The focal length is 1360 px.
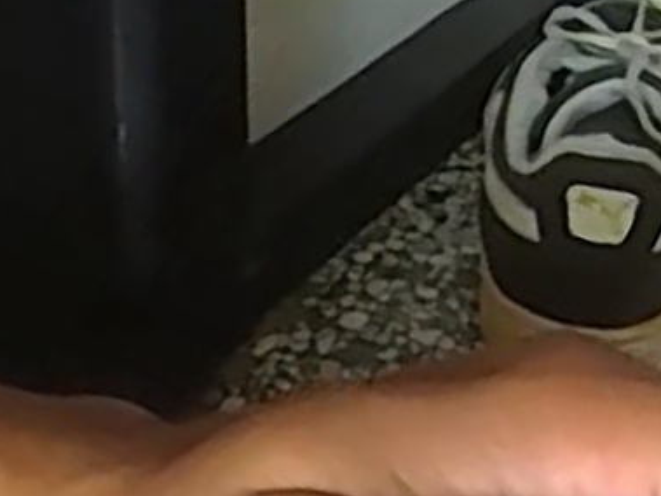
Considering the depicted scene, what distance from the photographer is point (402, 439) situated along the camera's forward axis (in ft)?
0.607

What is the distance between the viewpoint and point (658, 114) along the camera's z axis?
1.648ft

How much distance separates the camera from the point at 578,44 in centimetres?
53.7

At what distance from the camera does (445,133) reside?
0.595 meters

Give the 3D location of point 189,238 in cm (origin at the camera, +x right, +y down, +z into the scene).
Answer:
(-4.4, -0.3, 43.5)

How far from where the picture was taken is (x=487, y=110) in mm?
601

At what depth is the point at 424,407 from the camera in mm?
187

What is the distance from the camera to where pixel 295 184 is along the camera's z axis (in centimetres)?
53.1

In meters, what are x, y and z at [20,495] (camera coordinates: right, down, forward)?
(-0.047, 0.038, 0.220)

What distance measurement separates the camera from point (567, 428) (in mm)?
185

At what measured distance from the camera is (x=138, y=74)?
1.292ft

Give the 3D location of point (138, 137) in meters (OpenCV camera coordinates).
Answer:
(-0.055, -0.033, 0.404)
